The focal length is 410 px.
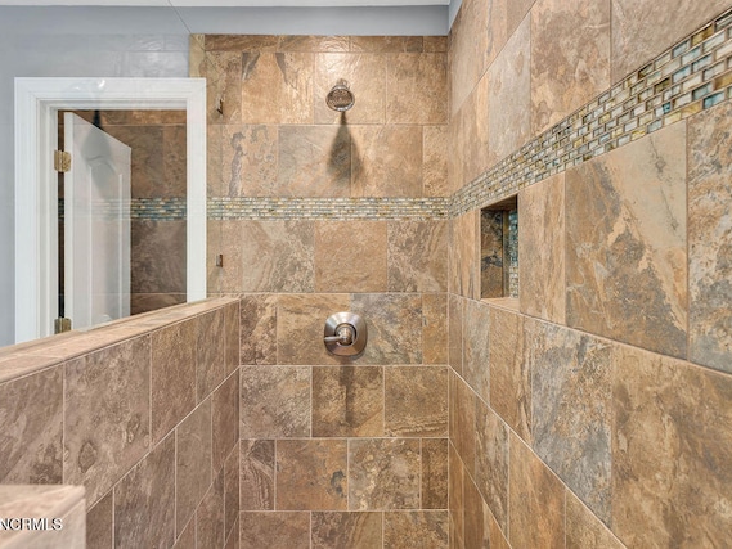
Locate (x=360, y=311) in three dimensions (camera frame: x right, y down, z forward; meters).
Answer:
(-0.03, 0.17, 1.87)

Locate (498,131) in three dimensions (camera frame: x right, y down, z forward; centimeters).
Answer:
(40, -43, 125)

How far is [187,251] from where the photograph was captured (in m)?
1.62

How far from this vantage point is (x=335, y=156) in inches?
73.2

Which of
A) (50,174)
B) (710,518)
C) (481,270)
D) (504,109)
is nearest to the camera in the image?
(710,518)

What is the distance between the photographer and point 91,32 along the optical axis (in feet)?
3.64

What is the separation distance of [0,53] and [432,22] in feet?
5.49

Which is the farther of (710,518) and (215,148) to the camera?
(215,148)

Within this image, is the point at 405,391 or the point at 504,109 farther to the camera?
the point at 405,391

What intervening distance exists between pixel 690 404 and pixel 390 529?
5.51 feet

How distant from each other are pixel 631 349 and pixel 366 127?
1508mm

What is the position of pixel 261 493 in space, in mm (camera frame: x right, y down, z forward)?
(-470, 983, 1827)

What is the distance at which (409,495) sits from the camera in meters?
1.86

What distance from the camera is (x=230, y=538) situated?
66.1 inches

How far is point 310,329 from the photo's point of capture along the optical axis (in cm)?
186

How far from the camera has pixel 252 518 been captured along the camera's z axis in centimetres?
182

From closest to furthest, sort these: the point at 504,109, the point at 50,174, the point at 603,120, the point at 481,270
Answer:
the point at 603,120
the point at 50,174
the point at 504,109
the point at 481,270

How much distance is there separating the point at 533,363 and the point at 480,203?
647mm

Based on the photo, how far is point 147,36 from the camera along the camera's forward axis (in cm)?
138

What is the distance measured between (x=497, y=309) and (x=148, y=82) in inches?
54.7

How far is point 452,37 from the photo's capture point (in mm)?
1797

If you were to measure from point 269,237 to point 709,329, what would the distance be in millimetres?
1624

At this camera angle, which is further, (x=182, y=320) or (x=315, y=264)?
(x=315, y=264)
